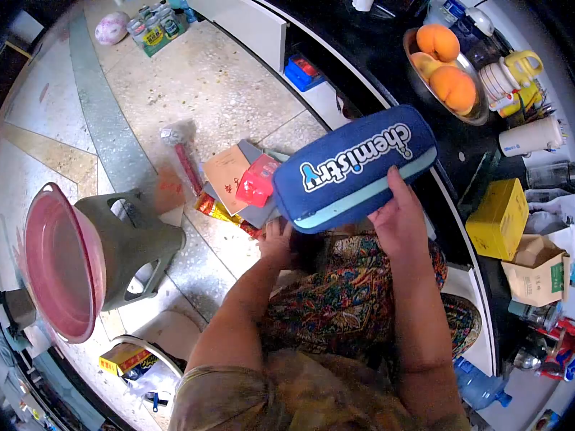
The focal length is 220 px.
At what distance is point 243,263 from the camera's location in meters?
0.696

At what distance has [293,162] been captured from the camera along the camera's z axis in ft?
0.875

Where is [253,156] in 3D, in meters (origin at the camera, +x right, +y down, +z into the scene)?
(-0.102, -0.175, 0.641)

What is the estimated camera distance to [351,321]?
0.278 meters

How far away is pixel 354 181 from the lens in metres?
0.252

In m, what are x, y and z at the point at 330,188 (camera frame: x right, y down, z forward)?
(0.051, -0.031, 0.257)

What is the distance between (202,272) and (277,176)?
55.1cm

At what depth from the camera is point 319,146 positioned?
0.856 feet

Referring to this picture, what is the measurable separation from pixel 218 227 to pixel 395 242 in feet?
1.848

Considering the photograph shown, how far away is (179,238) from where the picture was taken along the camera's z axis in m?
0.671

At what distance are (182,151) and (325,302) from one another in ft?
2.028

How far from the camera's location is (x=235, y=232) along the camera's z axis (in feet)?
2.259

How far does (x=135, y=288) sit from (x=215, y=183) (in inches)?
20.34

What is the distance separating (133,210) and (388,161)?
31.27 inches

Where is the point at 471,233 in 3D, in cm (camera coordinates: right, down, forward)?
(35.7, 3.0, 31.6)

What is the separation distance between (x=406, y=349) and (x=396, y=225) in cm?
18.2

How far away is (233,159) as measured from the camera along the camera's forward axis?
2.080ft

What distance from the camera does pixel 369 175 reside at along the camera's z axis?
249mm
